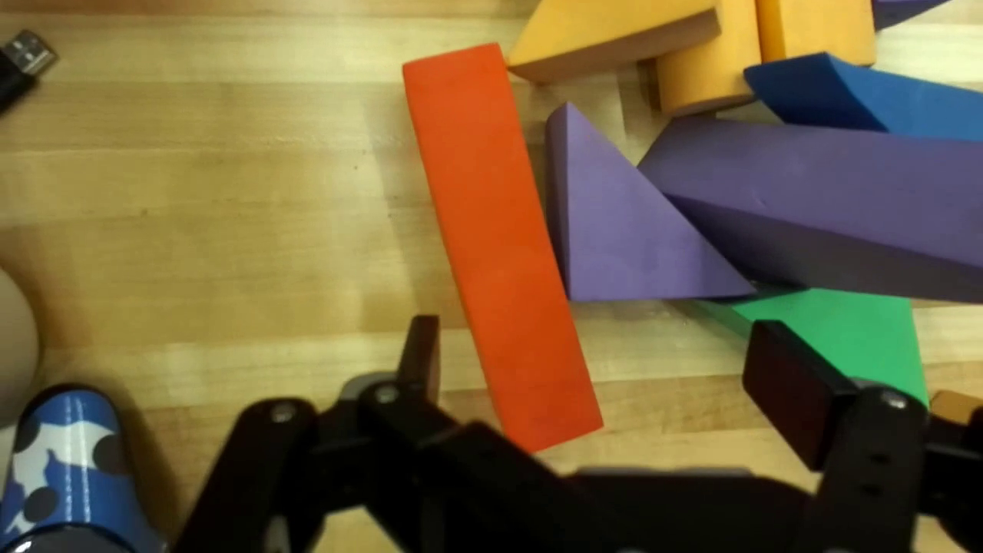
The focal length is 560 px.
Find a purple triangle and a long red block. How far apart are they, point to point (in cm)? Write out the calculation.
Purple triangle: pixel (630, 223), depth ≈ 21.0 cm
Long red block: pixel (503, 245), depth ≈ 20.5 cm
Gap across the image ≈ 4.8 cm
Depth gap = 21.0 - 20.5 = 0.5 cm
Distance = sqrt(gap across the image^2 + depth gap^2) = sqrt(4.8^2 + 0.5^2) = 4.8 cm
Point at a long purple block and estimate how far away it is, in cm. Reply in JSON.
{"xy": [830, 192], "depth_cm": 17.4}
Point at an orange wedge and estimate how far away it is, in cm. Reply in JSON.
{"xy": [607, 34], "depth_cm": 19.0}
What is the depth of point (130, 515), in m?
0.195
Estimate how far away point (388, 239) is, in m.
0.236
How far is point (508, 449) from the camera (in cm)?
9.1
